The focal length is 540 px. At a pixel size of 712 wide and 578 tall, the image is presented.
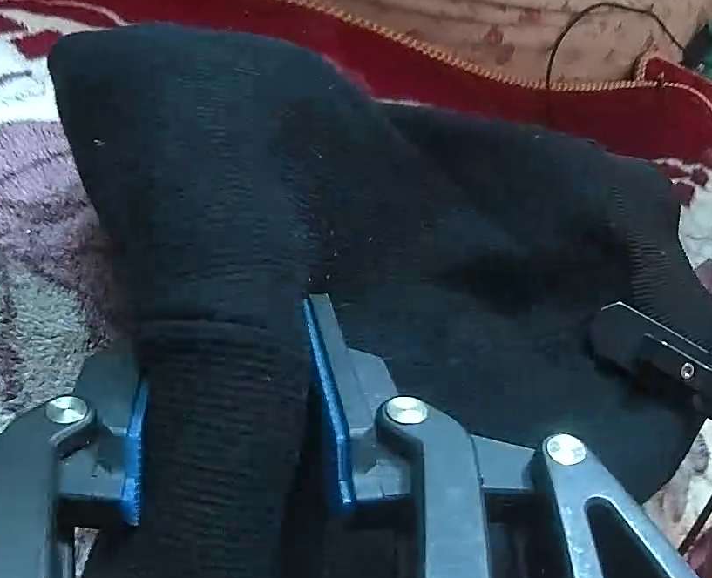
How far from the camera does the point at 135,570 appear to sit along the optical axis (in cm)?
7.7

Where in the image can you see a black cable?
(609, 4)

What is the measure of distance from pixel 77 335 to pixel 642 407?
187 millimetres

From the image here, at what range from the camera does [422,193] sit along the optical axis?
16.1 centimetres

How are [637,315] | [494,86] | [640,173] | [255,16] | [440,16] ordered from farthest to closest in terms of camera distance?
[494,86]
[440,16]
[255,16]
[640,173]
[637,315]

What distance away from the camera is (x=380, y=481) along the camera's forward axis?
0.079 meters

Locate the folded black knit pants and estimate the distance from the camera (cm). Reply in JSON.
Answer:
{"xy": [283, 191], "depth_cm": 11.9}

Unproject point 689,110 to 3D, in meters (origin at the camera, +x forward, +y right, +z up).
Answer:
(0.503, 0.394, 0.173)

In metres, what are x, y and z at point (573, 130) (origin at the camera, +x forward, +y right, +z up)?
(0.498, 0.228, 0.147)

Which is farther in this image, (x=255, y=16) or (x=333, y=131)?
(x=255, y=16)

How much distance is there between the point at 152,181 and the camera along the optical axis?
0.103 meters

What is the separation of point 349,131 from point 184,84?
4.8cm

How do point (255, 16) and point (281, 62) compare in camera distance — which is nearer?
point (281, 62)

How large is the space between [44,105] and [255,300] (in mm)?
147

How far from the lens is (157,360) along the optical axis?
91 millimetres

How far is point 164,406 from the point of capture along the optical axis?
3.46 inches

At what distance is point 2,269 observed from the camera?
0.133 m

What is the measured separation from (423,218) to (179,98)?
8.2 cm

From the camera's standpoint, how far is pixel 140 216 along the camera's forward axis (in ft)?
0.332
